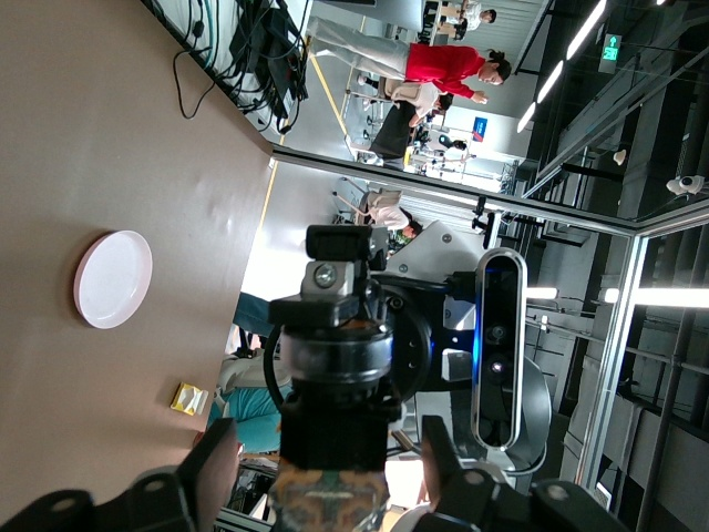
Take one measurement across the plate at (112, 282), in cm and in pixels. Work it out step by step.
Real size ≈ 18.9 cm
Edge pixels: (98, 327), (127, 231)
Size in pixels = √((127 - 98)² + (327 - 231)²) = 100 px
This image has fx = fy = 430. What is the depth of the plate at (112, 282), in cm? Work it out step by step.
Distance from the camera = focal length · real size / size in pixels = 430 · 18.9 / 100 = 81.3 cm
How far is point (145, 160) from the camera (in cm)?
83.8
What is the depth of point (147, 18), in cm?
75.4
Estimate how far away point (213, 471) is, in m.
0.131
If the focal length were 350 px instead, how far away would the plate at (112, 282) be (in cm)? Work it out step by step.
Distance from the camera = focal length · real size / size in pixels = 350 · 18.9 / 100 = 66.1 cm
